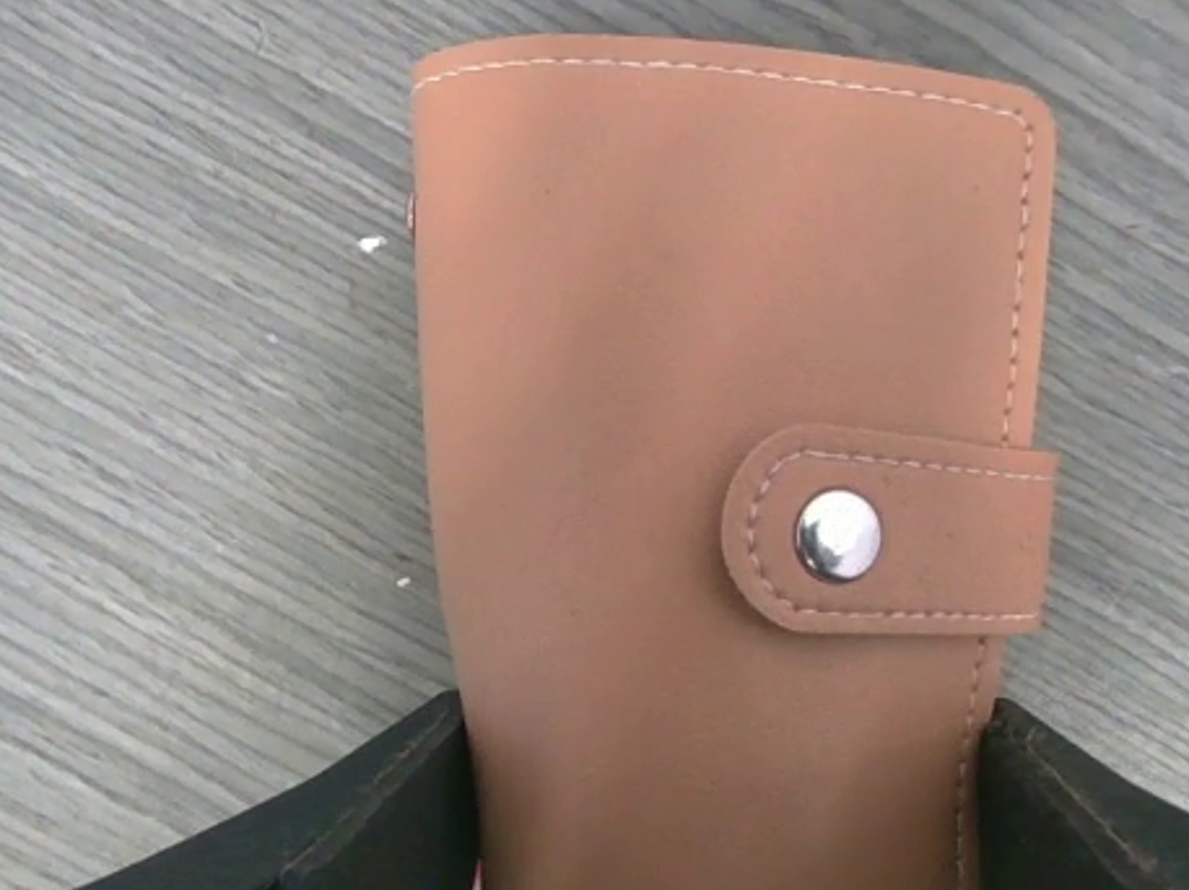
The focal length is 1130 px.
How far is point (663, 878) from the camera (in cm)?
11.9
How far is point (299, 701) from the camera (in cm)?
15.7
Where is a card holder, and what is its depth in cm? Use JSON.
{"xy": [730, 224], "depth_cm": 11.0}
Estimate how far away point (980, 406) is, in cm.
11.7
